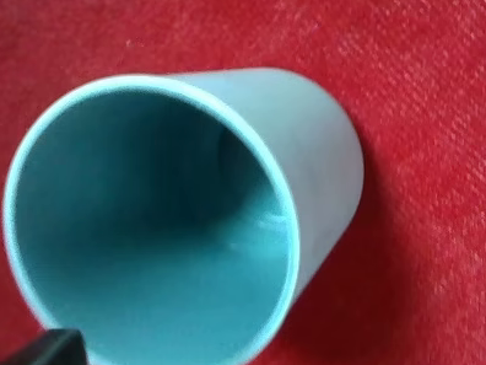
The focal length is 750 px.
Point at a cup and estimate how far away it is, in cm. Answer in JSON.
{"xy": [174, 205], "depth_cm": 25.9}
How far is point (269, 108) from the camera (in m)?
0.184
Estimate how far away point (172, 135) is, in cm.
24.6
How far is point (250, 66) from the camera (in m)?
0.270
